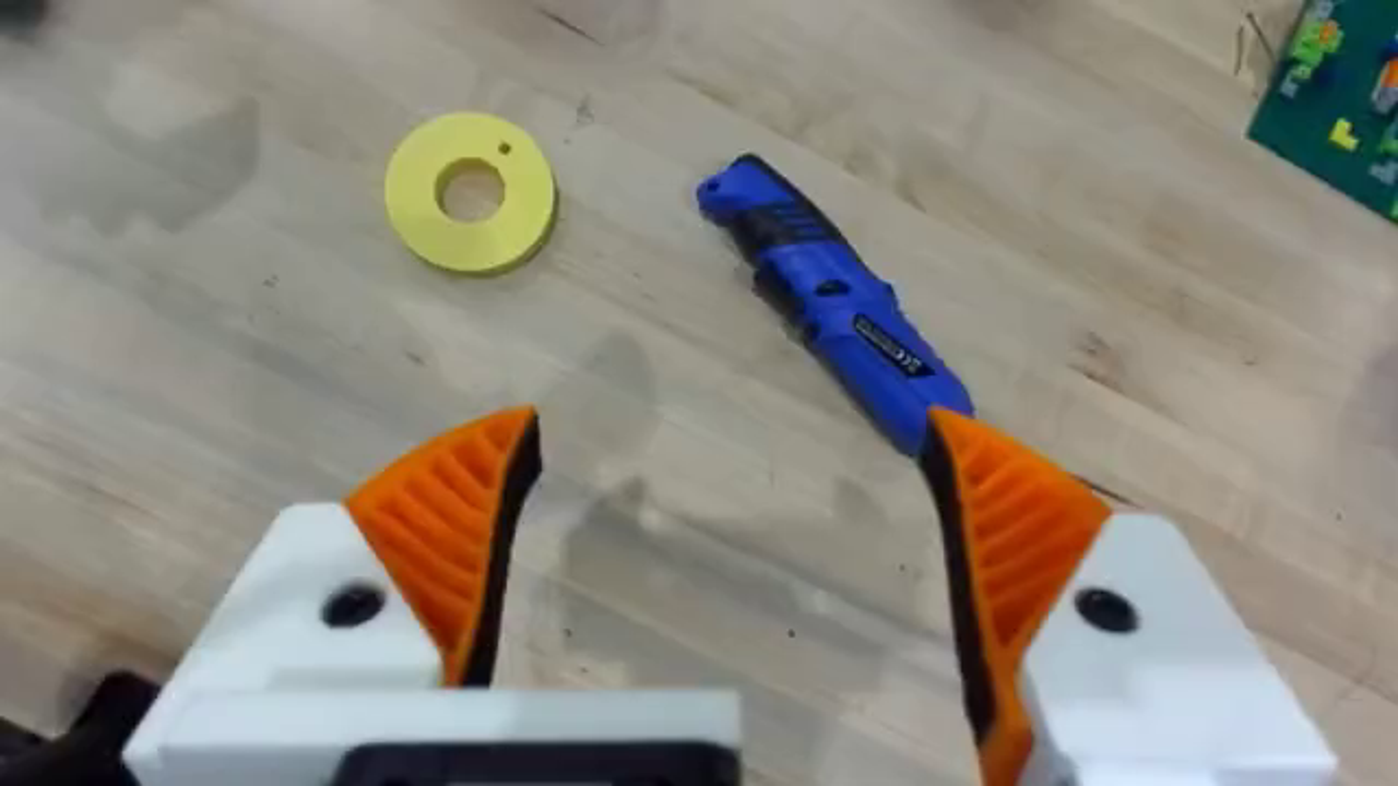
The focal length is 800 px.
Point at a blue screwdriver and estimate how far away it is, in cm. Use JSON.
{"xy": [842, 306], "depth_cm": 42.3}
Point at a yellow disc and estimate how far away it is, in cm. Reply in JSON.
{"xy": [470, 193], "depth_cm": 44.4}
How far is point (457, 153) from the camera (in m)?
0.433
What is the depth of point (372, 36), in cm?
45.2
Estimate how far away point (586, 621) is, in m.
0.425
